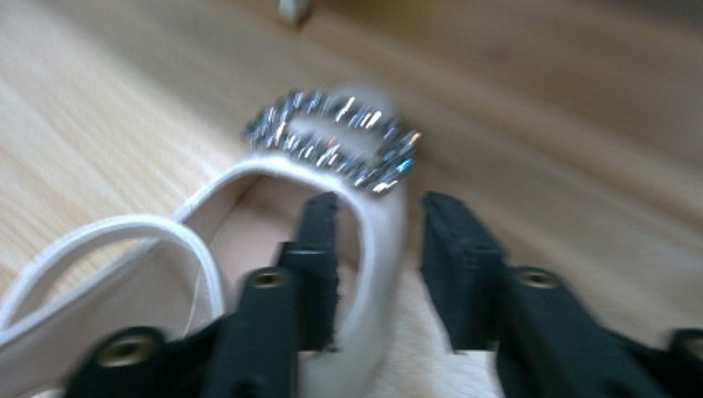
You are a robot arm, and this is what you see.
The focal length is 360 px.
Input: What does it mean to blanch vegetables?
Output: Boil briefly, then cool in ice water
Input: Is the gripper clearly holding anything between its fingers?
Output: No, its fingers are open
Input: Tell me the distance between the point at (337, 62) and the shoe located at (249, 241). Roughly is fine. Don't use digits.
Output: one hundred nineteen millimetres
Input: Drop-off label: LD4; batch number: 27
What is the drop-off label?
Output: LD4
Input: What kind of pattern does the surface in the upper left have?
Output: Light wood grain
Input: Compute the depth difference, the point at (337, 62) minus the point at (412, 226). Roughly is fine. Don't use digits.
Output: sixty-four millimetres
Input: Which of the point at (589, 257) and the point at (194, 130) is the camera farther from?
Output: the point at (194, 130)
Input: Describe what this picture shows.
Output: A dark two-fingered gripper is positioned over a pale shoe with a sparkly ornament and a thin strap, resting near a light wooden surface.
